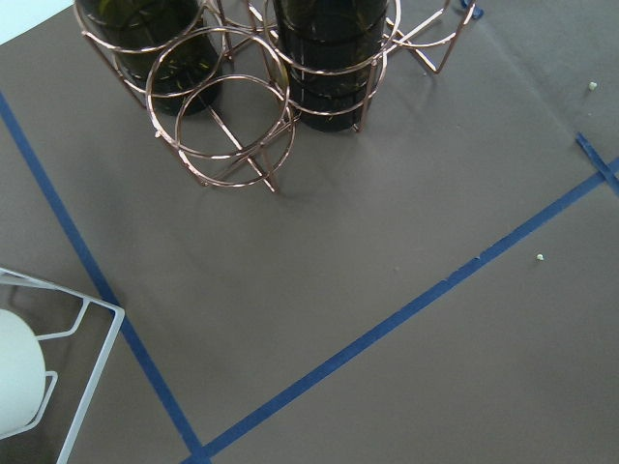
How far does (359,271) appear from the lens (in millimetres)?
365

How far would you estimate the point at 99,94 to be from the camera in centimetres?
39.5

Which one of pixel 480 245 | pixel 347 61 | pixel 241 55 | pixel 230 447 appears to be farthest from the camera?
pixel 241 55

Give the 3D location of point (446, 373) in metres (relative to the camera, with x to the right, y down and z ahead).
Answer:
(0.106, 0.108, 0.350)

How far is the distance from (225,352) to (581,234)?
0.30m

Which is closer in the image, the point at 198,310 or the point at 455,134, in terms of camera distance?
the point at 198,310

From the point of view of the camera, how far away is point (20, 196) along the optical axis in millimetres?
379

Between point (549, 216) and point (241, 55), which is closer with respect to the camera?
point (549, 216)

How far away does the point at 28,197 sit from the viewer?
379mm

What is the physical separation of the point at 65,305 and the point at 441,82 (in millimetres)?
367

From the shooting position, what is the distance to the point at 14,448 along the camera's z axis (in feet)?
1.12

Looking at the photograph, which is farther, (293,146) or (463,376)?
(293,146)

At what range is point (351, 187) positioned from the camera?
1.240 feet

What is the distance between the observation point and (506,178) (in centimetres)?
37.8

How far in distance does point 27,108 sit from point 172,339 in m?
0.24

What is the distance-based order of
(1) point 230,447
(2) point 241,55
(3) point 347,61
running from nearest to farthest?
(3) point 347,61, (1) point 230,447, (2) point 241,55

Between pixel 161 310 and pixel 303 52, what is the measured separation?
224mm

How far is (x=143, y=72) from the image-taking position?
33.3cm

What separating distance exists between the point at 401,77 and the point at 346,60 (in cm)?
10.7

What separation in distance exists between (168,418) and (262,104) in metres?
0.27

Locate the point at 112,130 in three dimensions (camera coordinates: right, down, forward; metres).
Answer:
(-0.170, -0.090, 0.389)

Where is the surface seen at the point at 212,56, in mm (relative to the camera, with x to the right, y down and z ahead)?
(-78, -143, 362)

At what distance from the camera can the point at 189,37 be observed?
1.025 feet
